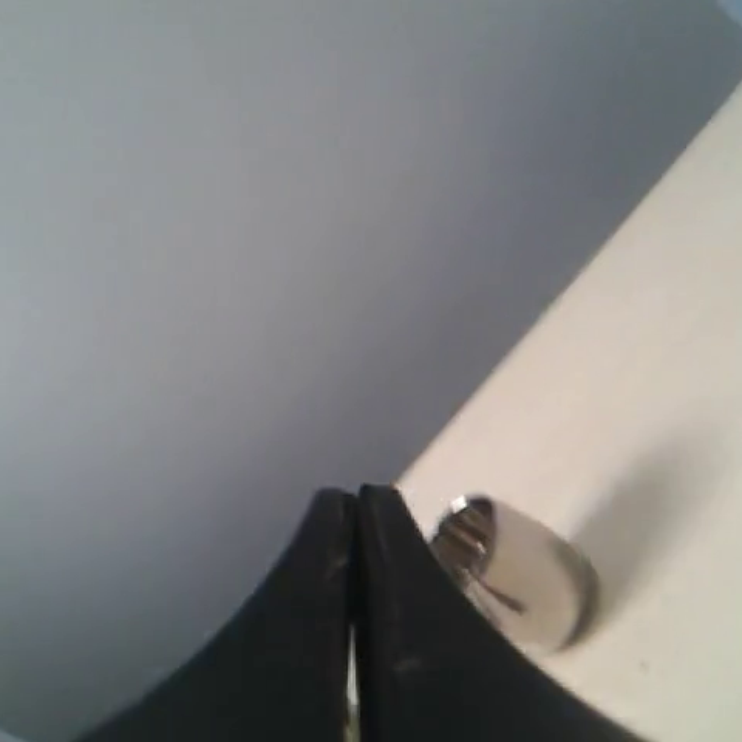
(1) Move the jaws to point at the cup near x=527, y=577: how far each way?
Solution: 3.4 in to the right; 6.9 in down
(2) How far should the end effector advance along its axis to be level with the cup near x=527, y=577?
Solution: 8.6 in
